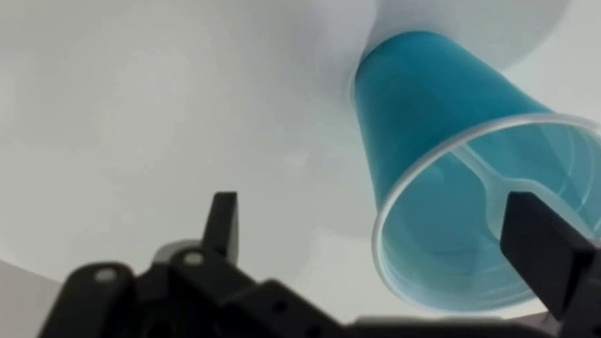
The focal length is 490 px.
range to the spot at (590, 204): 21 cm.
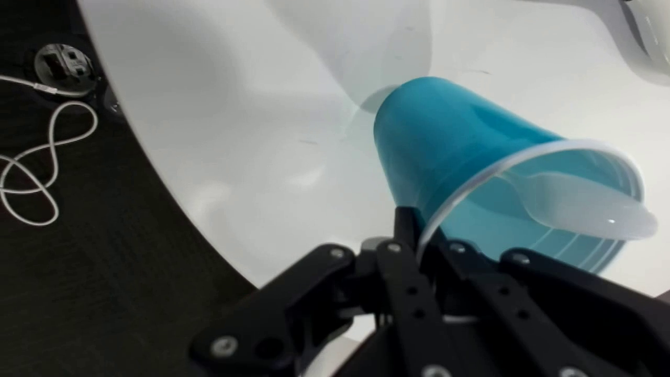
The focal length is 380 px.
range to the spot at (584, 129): 36 cm.
